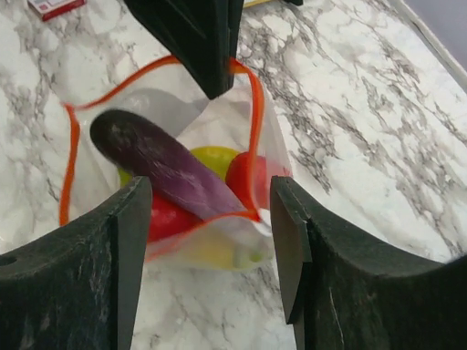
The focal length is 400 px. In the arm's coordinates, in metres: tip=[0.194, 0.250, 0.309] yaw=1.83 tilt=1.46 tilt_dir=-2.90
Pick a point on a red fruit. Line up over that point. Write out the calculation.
Red fruit: pixel (171, 220)
Where the gripper would land: (165, 312)
Gap right in the picture ≈ -0.009 m
Gap up in the picture ≈ 0.021 m
Picture right, in the arm's axes = (cos(yaw), sin(yaw)) = (cos(1.83), sin(1.83)) = (-0.256, 0.967)
Picture up, in the arm's axes = (-sin(yaw), cos(yaw)) = (-0.967, -0.256)
Move = gap right × picture right + gap up × picture up = -0.009 × (-0.256, 0.967) + 0.021 × (-0.967, -0.256) = (-0.018, -0.014) m
New position = tip + move = (0.194, 0.250) + (-0.018, -0.014) = (0.176, 0.236) m
Distance to move = √((-0.018)² + (-0.014)²) = 0.023 m
Lined up before moving (within 0.02 m)? 0.023 ≥ 0.02, so no
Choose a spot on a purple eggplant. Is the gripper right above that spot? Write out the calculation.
Purple eggplant: pixel (137, 145)
Where the gripper would land: (165, 312)
Gap right in the picture ≈ -0.034 m
Gap up in the picture ≈ 0.058 m
Picture right, in the arm's axes = (cos(yaw), sin(yaw)) = (cos(1.83), sin(1.83)) = (-0.256, 0.967)
Picture up, in the arm's axes = (-sin(yaw), cos(yaw)) = (-0.967, -0.256)
Move = gap right × picture right + gap up × picture up = -0.034 × (-0.256, 0.967) + 0.058 × (-0.967, -0.256) = (-0.047, -0.048) m
New position = tip + move = (0.194, 0.250) + (-0.047, -0.048) = (0.147, 0.202) m
Distance to move = √((-0.047)² + (-0.048)²) = 0.067 m
Lined up (within 0.02 m)? 0.067 ≥ 0.02, so no
